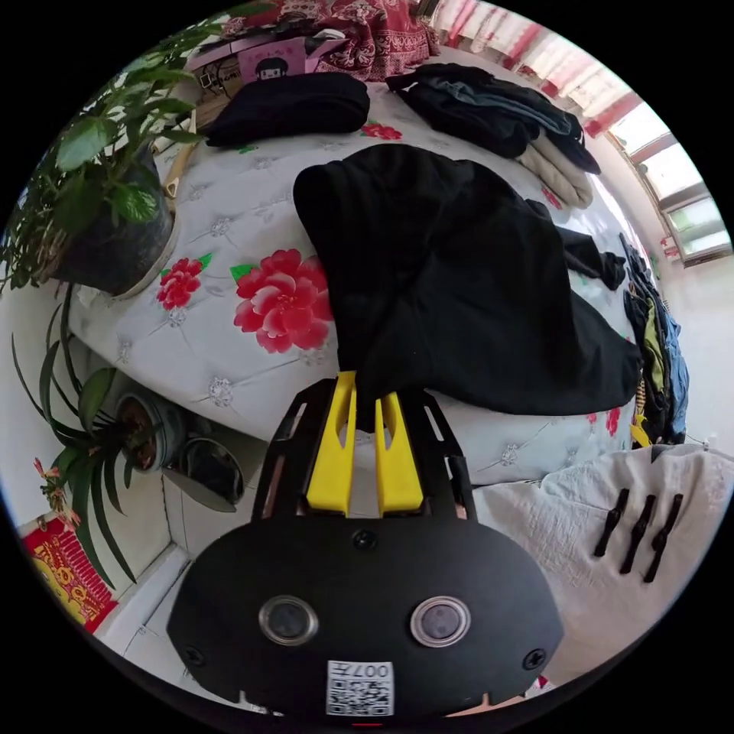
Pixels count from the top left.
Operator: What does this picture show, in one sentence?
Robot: A fisheye view of a gripper with yellow fingertips at the edge of a black garment on a flower-patterned surface, with folded clothes and potted plants around it.
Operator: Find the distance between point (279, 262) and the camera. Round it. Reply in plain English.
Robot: Roughly 8 in from the viewpoint.
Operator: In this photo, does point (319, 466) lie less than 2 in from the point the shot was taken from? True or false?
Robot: false
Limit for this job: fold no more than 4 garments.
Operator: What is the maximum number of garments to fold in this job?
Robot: 4 garments
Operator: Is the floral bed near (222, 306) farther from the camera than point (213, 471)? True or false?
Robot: false
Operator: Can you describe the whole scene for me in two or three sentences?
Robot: A black gripper with yellow fingertips reaches toward a dark garment spread over a pale surface printed with red flowers. Other folded clothes lie toward the back, and potted plants stand on the left. On the right there are windows, hanging clothes and a pale cloth with three dark strap-like items on it.
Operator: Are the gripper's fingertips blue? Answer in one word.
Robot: No
